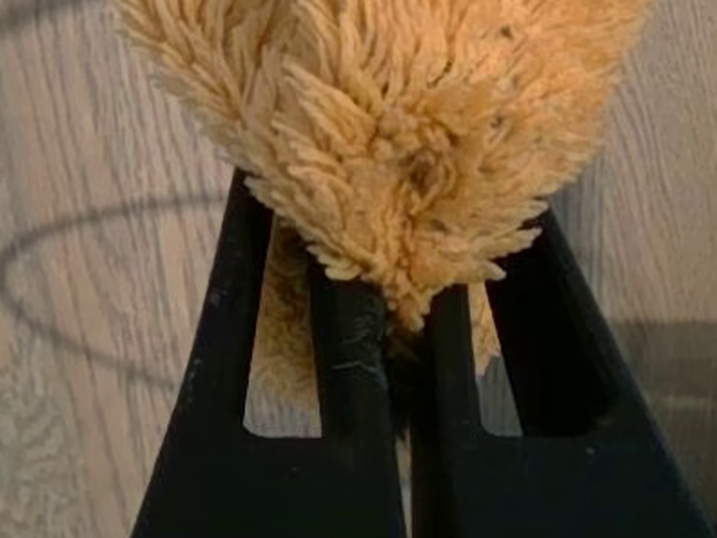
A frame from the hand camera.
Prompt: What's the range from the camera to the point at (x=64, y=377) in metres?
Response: approximately 0.555 m

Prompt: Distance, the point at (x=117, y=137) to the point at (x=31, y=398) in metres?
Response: approximately 0.145 m

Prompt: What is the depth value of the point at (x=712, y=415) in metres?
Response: approximately 0.581 m

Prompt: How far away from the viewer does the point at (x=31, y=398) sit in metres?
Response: approximately 0.561 m

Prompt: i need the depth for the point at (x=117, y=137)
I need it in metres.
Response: approximately 0.495 m

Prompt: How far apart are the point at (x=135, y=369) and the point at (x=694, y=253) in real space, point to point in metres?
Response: approximately 0.259 m

